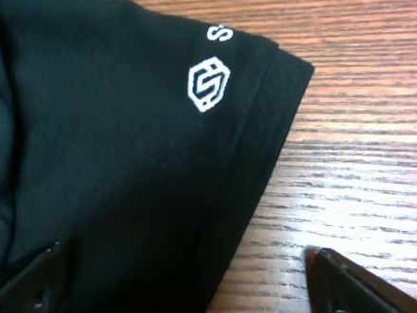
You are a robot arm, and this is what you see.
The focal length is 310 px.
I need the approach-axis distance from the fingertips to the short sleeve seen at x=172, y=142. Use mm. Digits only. 30
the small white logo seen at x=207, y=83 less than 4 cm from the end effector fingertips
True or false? false
